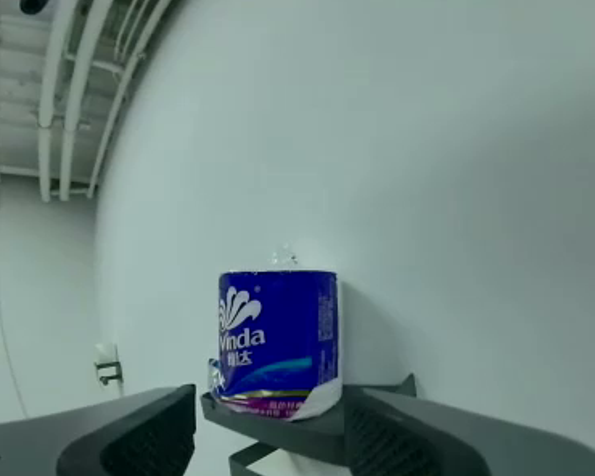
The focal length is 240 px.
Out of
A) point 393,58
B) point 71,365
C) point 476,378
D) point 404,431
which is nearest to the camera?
point 404,431

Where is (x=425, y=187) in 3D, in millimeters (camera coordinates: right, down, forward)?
(96, -39, 176)

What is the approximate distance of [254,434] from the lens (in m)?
0.13

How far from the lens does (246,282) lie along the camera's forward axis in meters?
0.15

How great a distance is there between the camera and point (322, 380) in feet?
0.47

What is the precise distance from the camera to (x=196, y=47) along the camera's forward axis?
54.1cm

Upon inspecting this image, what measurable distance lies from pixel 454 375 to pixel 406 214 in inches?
4.83

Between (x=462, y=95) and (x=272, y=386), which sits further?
(x=462, y=95)

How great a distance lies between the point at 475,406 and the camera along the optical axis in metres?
0.13

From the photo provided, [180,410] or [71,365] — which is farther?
[71,365]

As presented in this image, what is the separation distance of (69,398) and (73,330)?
21.99 inches

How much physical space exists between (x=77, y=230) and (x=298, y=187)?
8.155ft

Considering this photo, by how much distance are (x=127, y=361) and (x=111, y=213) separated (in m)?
0.84

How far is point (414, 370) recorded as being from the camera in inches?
6.33

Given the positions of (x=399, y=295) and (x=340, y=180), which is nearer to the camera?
(x=399, y=295)

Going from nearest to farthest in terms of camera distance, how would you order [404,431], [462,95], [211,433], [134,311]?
[404,431]
[462,95]
[211,433]
[134,311]

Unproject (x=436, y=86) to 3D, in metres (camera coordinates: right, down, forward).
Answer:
(0.114, -0.124, 0.173)

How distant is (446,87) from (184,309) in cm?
48.0

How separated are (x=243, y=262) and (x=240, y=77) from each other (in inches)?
12.04

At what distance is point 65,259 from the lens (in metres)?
1.55

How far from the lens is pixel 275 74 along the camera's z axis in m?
0.31

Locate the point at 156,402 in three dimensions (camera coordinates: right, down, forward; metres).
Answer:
(-0.044, 0.052, 0.058)

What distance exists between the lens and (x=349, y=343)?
0.650ft
